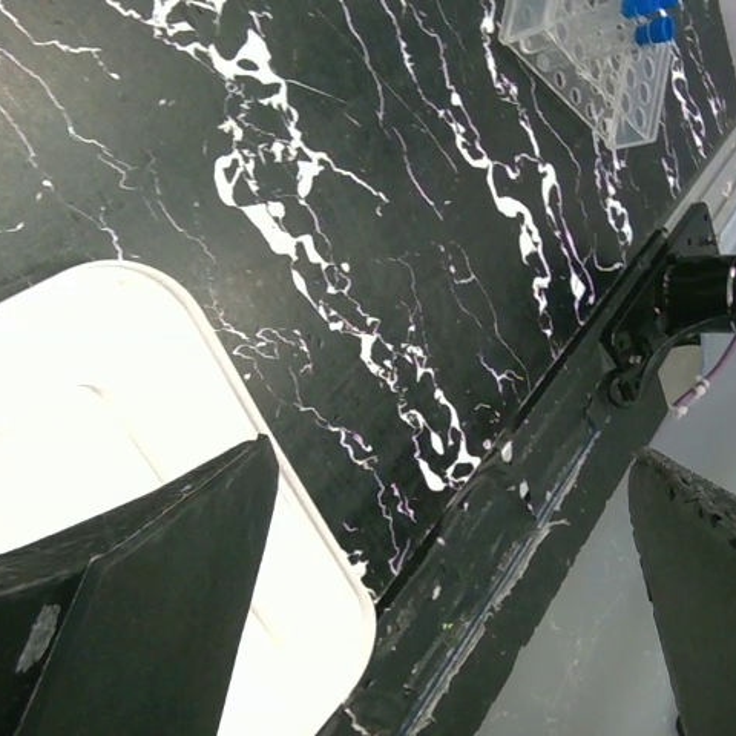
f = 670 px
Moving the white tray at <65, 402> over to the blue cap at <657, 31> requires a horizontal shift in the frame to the right.
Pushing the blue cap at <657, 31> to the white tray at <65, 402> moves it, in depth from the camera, closer
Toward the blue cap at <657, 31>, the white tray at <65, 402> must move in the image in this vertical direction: up.
